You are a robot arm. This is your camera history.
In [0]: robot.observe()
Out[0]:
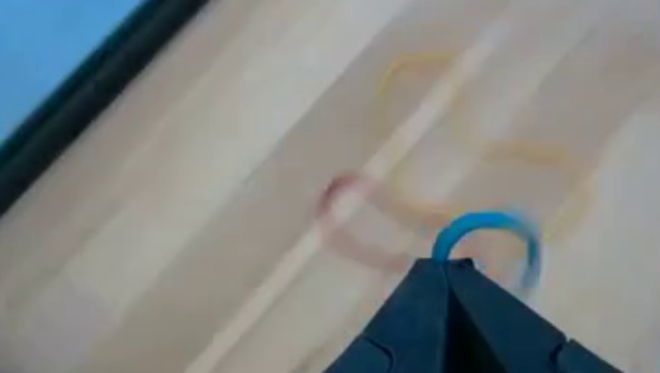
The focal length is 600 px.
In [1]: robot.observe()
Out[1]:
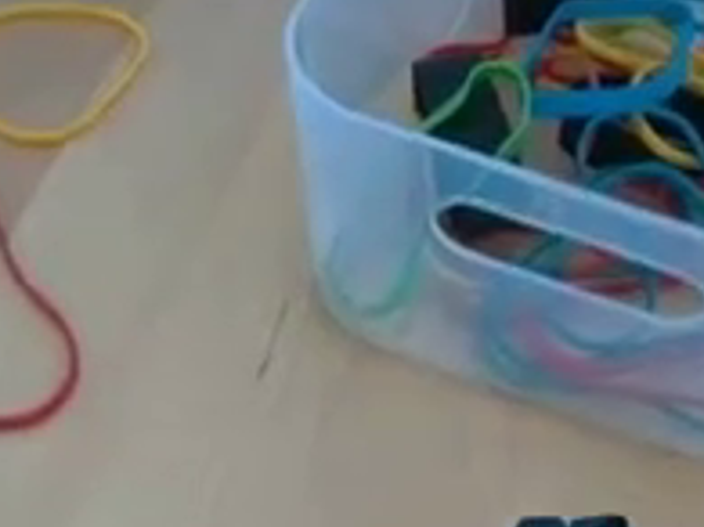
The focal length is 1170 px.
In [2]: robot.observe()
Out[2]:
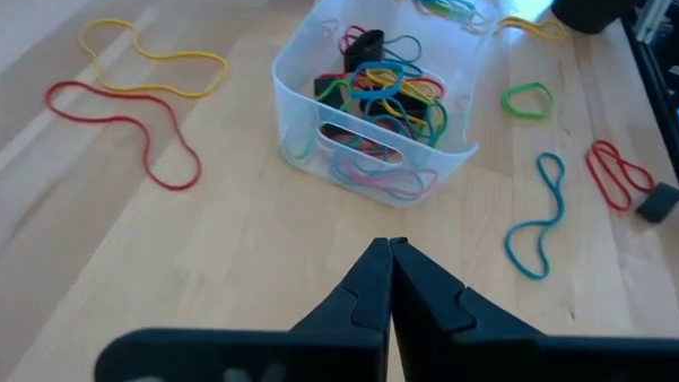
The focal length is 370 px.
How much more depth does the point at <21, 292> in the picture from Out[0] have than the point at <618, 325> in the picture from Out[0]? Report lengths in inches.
2.3

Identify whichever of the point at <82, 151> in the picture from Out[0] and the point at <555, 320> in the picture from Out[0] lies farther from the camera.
point at <82, 151> in the picture from Out[0]

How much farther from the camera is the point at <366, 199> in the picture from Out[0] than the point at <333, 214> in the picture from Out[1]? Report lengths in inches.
2.4

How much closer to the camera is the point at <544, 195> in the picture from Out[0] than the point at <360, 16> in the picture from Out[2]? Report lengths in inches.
3.1

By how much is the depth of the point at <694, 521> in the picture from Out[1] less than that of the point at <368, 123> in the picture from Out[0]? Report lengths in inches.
2.6

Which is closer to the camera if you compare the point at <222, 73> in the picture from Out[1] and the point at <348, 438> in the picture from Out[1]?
point at <348, 438> in the picture from Out[1]

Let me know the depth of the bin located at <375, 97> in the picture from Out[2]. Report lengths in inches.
11.9

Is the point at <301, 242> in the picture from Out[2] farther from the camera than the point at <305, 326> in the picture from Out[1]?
No

